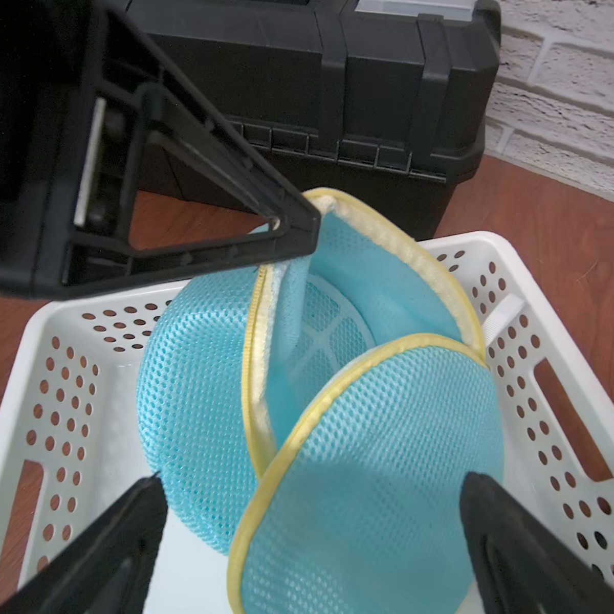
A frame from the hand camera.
For this frame, decide whether the end effector is aligned with the laundry bag at [197, 405] to within 2 centimetres. True or false?
Answer: false
Would moving the gripper 2.8 centimetres in its pointing direction leave it still before the laundry bag at [197, 405]? True or false?
Answer: true
how far ahead along the gripper direction is the white basket at [15, 382]
In cm, please. Round it. Write numbers in words.
Answer: ten centimetres
Would you say the white basket at [15, 382] is left or right of the gripper?
Answer: left
